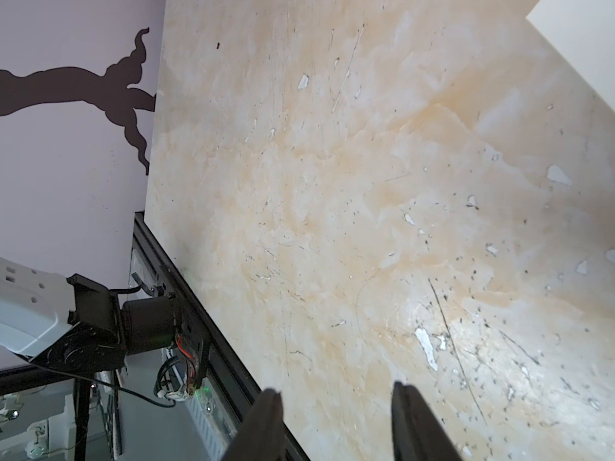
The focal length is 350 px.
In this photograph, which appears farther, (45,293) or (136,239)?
(136,239)

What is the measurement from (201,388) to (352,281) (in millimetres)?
287

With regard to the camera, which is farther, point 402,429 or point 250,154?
point 250,154

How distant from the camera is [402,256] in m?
0.204

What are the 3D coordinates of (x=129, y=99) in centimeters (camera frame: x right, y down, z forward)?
(-32.9, -23.0, 66.4)

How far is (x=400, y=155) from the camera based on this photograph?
0.666 ft

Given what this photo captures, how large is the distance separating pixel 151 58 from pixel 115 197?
0.849ft

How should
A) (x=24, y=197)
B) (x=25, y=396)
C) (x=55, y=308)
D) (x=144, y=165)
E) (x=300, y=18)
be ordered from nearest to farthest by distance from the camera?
1. (x=300, y=18)
2. (x=55, y=308)
3. (x=24, y=197)
4. (x=144, y=165)
5. (x=25, y=396)

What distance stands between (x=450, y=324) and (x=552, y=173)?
0.086 metres

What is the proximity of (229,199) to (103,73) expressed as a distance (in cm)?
42.7

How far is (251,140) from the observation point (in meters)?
0.351

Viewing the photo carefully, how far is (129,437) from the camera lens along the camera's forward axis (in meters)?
0.743

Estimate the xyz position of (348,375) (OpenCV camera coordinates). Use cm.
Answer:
(3.0, 9.3, 24.3)

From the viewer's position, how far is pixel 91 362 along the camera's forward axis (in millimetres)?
420

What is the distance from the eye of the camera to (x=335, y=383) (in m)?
0.253

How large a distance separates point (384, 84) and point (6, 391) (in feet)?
2.822

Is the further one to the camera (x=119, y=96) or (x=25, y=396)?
(x=25, y=396)

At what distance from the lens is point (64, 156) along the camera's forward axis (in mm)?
642

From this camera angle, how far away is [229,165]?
0.391 metres

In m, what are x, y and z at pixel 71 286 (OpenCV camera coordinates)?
(-0.261, 0.057, 0.415)

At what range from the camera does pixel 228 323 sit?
1.284 feet

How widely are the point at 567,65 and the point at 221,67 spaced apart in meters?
0.363

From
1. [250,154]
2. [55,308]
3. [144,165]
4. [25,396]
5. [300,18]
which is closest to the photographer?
[300,18]
